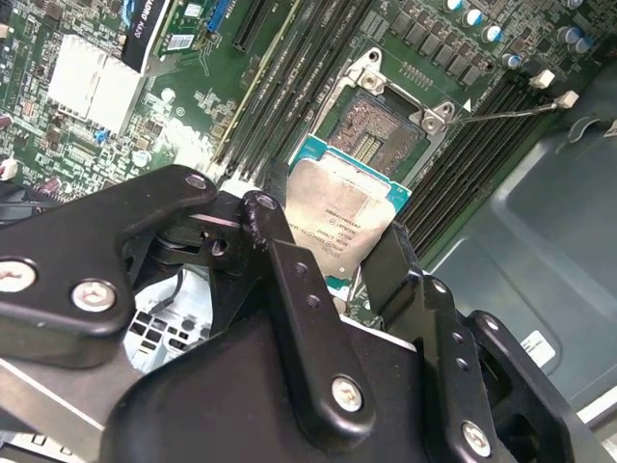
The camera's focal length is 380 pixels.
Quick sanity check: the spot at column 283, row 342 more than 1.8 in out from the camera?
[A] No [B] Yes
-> B
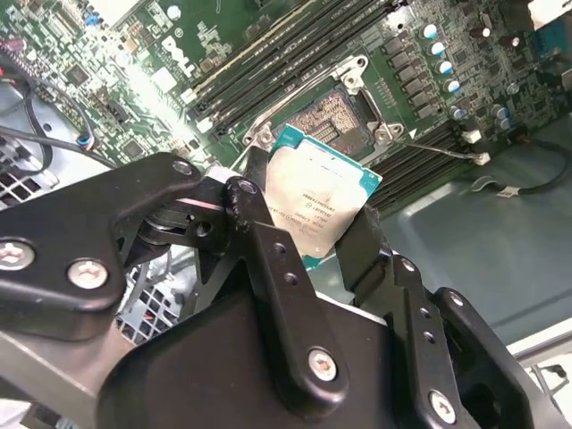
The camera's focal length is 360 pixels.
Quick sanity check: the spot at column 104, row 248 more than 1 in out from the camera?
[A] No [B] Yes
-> B
